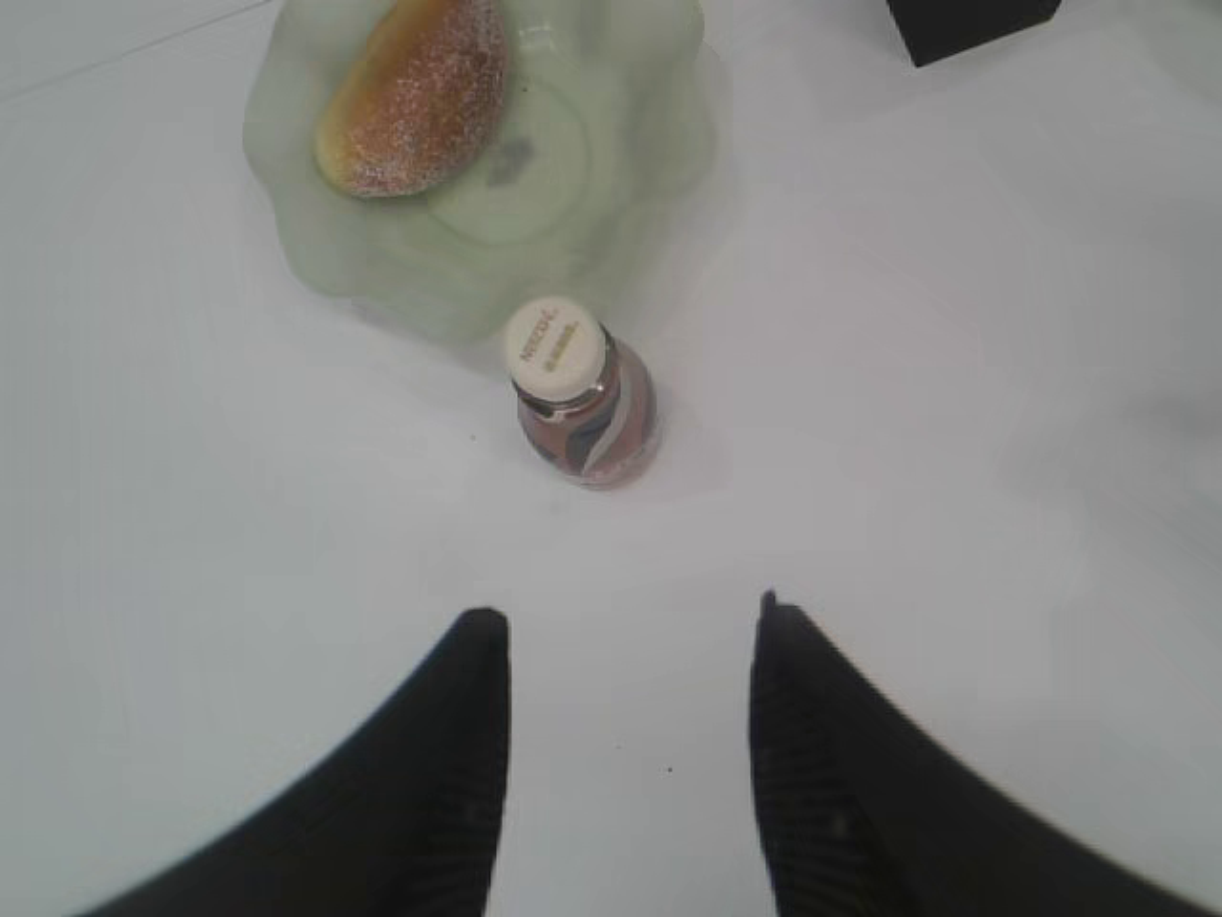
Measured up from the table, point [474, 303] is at 2.1 cm.
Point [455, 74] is 5.7 cm above the table.
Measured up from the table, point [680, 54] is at 4.3 cm.
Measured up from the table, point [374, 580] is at 0.0 cm.
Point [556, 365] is 16.5 cm above the table.
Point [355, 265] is 3.1 cm above the table.
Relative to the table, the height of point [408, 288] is 2.7 cm.
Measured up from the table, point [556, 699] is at 0.0 cm.
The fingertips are 32.2 cm off the table.
